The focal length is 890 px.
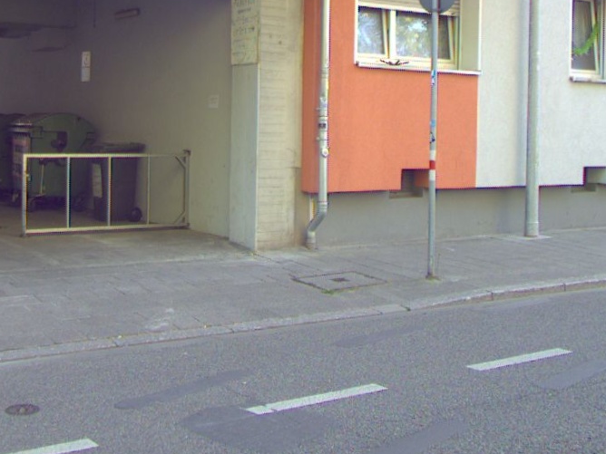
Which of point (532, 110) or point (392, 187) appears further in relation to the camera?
point (532, 110)

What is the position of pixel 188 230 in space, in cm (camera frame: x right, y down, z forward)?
(-138, 5, 1065)

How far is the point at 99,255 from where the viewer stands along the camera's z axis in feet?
29.3

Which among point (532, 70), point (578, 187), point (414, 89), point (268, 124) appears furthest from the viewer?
point (578, 187)

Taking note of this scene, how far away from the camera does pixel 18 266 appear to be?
26.9 ft

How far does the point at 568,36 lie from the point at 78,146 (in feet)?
25.5

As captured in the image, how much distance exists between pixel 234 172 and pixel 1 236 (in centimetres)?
274

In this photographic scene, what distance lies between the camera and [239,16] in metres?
10.1

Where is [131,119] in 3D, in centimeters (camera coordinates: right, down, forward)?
(-247, -147, 1258)

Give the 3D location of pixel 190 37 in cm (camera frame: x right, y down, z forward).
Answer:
(-142, -232, 1120)

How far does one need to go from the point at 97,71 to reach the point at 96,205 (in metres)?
2.50

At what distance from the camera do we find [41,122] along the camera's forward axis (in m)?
12.6

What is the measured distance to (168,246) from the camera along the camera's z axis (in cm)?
964

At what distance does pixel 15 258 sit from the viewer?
27.9 ft

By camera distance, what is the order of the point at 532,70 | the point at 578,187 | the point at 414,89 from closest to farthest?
the point at 414,89 → the point at 532,70 → the point at 578,187

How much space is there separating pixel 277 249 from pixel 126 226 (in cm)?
202

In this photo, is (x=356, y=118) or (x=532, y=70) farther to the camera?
(x=532, y=70)

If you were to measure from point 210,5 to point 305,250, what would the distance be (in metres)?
3.22

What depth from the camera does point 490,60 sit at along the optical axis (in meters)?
12.2

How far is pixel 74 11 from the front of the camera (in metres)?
13.9

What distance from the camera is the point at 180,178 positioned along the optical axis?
11.5 metres

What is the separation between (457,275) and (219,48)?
152 inches

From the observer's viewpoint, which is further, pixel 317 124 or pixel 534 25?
pixel 534 25
